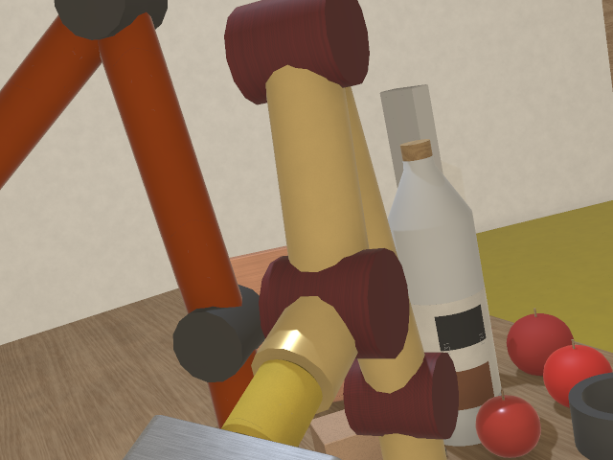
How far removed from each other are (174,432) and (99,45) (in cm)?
43.2

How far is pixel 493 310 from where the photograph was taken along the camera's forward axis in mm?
2871

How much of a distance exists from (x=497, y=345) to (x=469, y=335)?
0.270 metres

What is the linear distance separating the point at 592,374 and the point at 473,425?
131mm

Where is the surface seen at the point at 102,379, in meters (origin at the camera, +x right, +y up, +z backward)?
(-0.322, -0.237, -1.167)

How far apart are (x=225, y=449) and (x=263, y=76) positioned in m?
0.245

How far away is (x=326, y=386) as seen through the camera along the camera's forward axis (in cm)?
43.0

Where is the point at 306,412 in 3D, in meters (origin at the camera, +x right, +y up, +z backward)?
(0.000, -0.102, -0.414)

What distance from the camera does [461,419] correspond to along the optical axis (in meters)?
0.758

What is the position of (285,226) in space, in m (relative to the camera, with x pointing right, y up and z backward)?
(-0.014, 0.002, -0.489)

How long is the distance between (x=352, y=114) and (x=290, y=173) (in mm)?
72

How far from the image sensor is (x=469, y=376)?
0.749 m

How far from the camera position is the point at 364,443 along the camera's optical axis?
691 mm

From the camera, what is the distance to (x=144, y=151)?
2.329ft

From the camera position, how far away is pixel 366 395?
60.5 cm

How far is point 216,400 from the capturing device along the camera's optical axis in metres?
0.764

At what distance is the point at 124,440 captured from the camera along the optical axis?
93.8 cm
